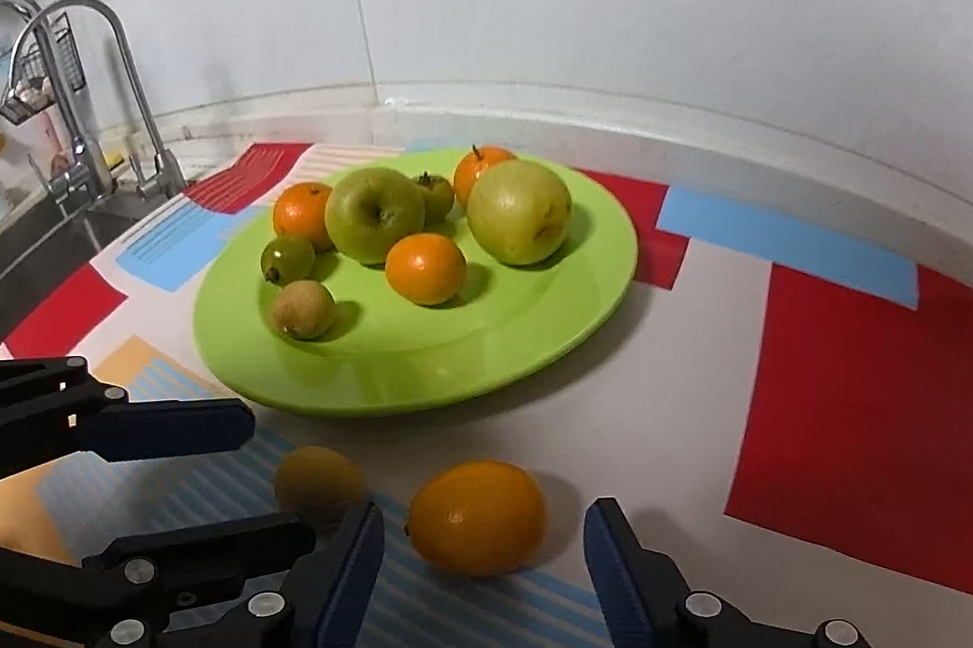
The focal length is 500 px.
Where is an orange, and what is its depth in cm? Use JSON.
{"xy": [478, 520], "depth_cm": 12.1}
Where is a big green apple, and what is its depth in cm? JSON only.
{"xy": [376, 206], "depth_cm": 21.7}
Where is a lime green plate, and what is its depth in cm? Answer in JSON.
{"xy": [388, 354], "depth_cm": 19.4}
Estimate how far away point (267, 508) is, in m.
0.15
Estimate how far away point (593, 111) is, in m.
0.27
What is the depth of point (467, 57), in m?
0.28
